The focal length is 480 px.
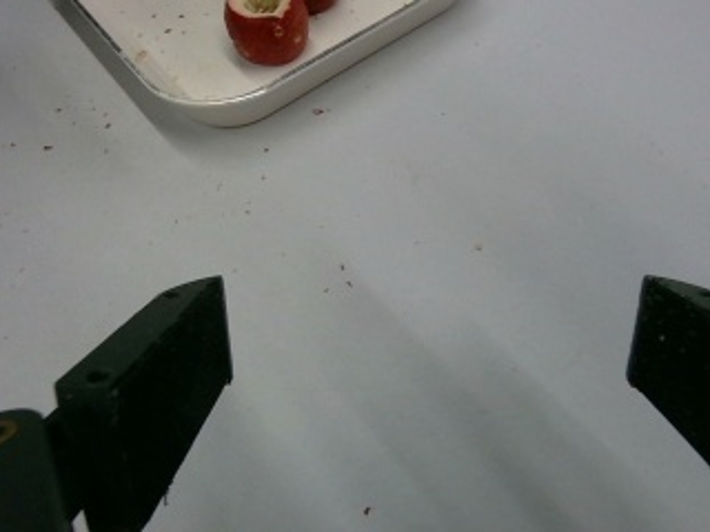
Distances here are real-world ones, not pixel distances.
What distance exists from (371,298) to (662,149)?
12.1cm

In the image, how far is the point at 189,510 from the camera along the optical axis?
12.5 centimetres

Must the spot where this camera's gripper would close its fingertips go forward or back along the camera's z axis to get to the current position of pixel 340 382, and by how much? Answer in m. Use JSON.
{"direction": "forward", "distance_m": 0.026}

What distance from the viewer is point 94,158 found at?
177 millimetres

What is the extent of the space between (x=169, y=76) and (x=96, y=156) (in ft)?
0.137

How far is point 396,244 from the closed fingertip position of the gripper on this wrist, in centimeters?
4.7

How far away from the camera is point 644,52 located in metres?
0.190

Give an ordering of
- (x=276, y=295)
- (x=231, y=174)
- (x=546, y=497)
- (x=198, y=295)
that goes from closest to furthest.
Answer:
(x=198, y=295) → (x=546, y=497) → (x=276, y=295) → (x=231, y=174)

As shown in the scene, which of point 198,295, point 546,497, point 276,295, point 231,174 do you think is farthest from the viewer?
point 231,174

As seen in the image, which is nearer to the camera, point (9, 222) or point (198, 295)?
point (198, 295)

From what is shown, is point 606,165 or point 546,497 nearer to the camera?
point 546,497

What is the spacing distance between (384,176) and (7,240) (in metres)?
0.125

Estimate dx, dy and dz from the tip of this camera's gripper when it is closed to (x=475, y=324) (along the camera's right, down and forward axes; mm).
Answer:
(20, 11, 32)

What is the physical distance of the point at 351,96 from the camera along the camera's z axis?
0.185 meters

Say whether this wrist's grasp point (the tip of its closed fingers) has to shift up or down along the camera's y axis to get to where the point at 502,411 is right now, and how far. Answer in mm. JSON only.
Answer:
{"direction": "down", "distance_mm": 34}

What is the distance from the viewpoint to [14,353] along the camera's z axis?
0.478 feet

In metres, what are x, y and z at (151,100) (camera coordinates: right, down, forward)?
(-0.077, -0.063, 0.188)

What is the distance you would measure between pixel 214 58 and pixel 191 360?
0.497 ft

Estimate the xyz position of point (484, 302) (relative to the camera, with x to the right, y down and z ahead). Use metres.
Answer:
(0.040, 0.011, 0.146)

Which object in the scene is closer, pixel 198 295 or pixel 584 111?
pixel 198 295

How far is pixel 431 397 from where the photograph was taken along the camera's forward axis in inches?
5.29

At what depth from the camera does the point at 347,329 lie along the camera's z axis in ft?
0.474

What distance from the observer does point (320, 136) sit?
0.177 metres

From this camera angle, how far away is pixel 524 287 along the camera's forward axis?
0.148 meters

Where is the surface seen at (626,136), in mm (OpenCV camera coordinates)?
(101, -48, 172)

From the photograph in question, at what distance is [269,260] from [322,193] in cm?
3.0

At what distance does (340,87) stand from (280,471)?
0.138 metres
